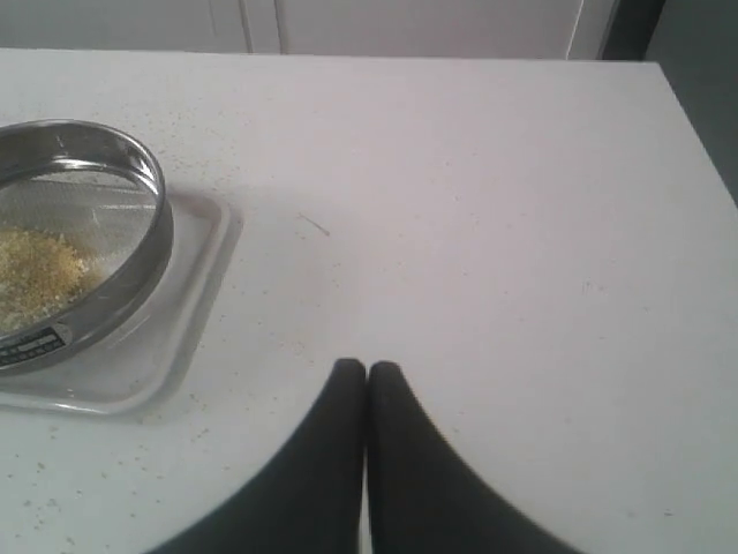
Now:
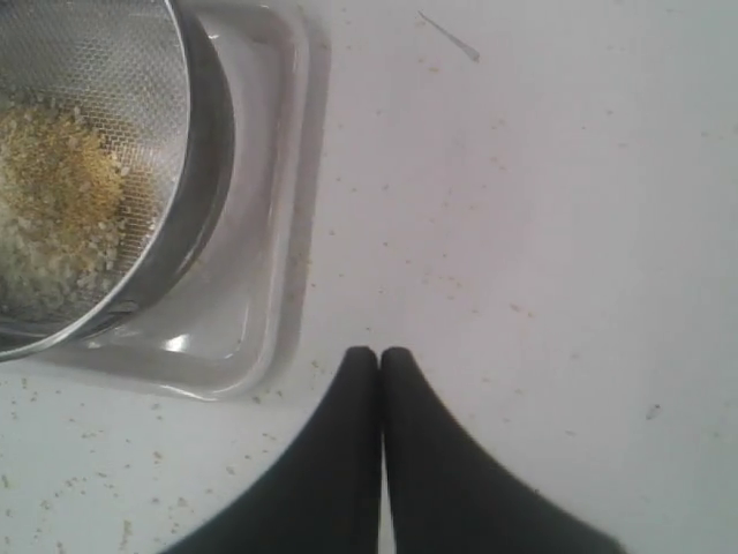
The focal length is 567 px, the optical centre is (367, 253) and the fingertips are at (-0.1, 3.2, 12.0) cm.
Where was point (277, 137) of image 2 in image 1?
[197, 262]
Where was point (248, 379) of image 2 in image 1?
[140, 395]
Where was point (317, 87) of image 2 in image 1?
[231, 240]
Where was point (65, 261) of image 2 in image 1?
[18, 318]
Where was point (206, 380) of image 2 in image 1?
[106, 397]
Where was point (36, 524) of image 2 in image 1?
out of view
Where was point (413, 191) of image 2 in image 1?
[284, 292]
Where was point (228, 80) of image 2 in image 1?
[174, 227]
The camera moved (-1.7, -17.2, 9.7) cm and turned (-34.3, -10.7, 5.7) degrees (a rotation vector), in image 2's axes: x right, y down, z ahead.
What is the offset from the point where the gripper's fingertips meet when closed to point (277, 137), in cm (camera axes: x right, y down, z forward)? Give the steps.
In image 1: (197, 262)
Lens distortion: small
With the camera's turn undone = (197, 262) rotated by (34.3, 10.7, -5.7) degrees = (273, -97)
Parallax in y = -97 - 137 = -234 px
Pixels from centre = -97 - 253 = -350 px
Depth = (focal length · move down - pixels from centre · move ahead) / parallax = (567 · (-17.2) - (-350) · 9.7) / (-234) = (-9752.4 - (-3395)) / (-234) = -6357.4 / (-234) = 27.2 cm
Right of the camera = (x - centre x) · depth / focal length = (277 - 367) · 27.2 / 567 = -4.3 cm
Down from the camera = (y - centre y) · depth / focal length = (137 - 253) · 27.2 / 567 = -5.6 cm
From the fingertips = (right, down, depth) - fingertips = (-4.3, -5.6, 27.2) - (-0.1, 3.2, 12.0) = (-4.2, -8.8, 15.2) cm
Between the fingers? no
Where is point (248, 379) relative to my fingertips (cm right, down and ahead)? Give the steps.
In image 1: (140, 395)
Lens distortion: small
With the camera's turn undone = (140, 395) rotated by (34.3, 10.7, -5.7) degrees = (252, 62)
Parallax in y = 62 - 379 = -317 px
Pixels from centre = 62 - 253 = -191 px
Depth = (focal length · move down - pixels from centre · move ahead) / parallax = (567 · (-17.2) - (-191) · 9.7) / (-317) = (-9752.4 - (-1852.7)) / (-317) = -7899.7 / (-317) = 24.9 cm
Right of the camera = (x - centre x) · depth / focal length = (248 - 367) · 24.9 / 567 = -5.2 cm
Down from the camera = (y - centre y) · depth / focal length = (379 - 253) · 24.9 / 567 = 5.5 cm
From the fingertips = (right, down, depth) - fingertips = (-5.2, 5.5, 24.9) - (-0.1, 3.2, 12.0) = (-5.1, 2.3, 12.9) cm
Between the fingers? no
